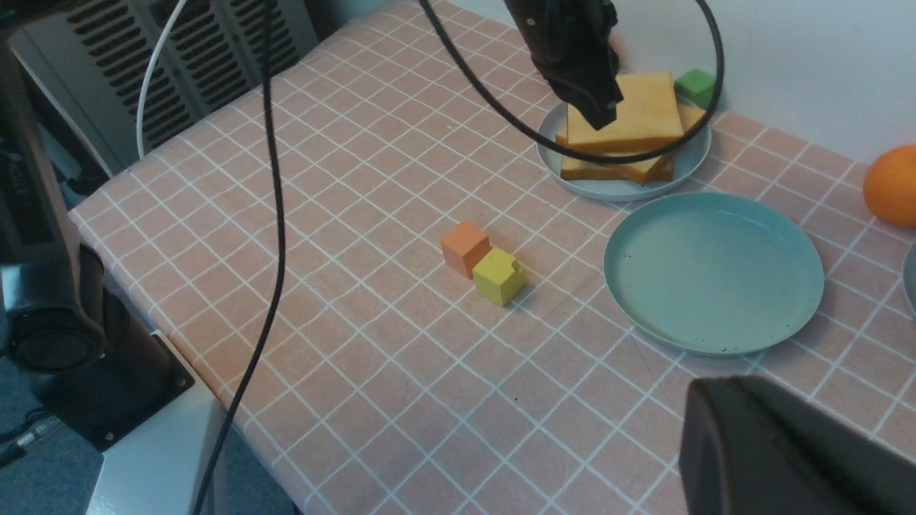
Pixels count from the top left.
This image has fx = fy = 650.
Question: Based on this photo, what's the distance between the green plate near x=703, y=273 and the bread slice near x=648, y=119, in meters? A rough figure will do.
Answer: Approx. 0.19 m.

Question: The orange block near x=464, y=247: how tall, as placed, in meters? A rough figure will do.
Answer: Approx. 0.04 m.

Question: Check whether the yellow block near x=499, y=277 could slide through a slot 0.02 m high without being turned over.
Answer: No.

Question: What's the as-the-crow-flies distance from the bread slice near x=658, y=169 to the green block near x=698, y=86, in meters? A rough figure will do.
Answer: Approx. 0.13 m.

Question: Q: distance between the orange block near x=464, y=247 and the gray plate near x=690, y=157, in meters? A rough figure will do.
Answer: Approx. 0.28 m.

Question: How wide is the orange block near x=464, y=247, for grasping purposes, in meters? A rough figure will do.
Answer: Approx. 0.04 m.

